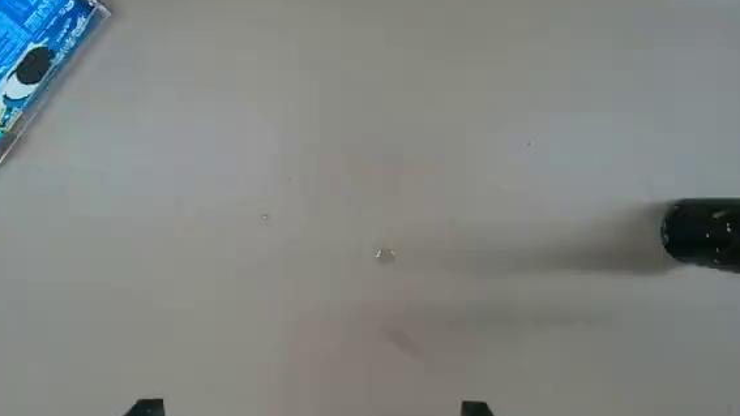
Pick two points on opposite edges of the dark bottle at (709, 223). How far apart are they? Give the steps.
True size ≈ 8.2 cm
Opposite edges: (709, 198), (709, 266)
Apparent size = 266 − 198 = 68 px
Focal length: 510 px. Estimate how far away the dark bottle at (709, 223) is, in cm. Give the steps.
Depth = focal length × true size ÷ apparent size = 510 × 8.2 ÷ 68 = 61.5 cm
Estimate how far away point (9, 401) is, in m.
0.628
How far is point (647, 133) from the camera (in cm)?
63.5
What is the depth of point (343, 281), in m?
0.634
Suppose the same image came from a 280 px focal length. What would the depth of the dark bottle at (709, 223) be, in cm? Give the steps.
Depth = focal length × true size ÷ apparent size = 280 × 8.2 ÷ 68 = 33.8 cm
